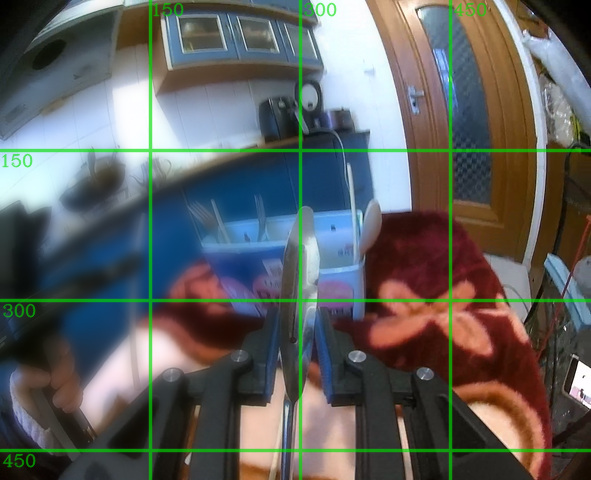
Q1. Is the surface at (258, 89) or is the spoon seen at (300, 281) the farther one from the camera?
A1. The surface at (258, 89).

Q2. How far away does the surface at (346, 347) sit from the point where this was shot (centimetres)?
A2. 8.5 cm, roughly.

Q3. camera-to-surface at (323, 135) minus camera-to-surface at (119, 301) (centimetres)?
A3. 47.7 cm more distance.

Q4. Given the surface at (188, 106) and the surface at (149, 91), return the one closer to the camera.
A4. Pretty sure it's the surface at (149, 91).

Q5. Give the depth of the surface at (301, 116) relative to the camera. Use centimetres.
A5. Maybe 106.0 cm.

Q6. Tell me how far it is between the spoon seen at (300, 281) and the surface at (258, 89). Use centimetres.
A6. I get 161.9 cm.

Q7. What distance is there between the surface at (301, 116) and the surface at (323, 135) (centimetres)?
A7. ~17.8 cm

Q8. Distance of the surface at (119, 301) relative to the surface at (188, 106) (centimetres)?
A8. Best guess: 107.9 cm.

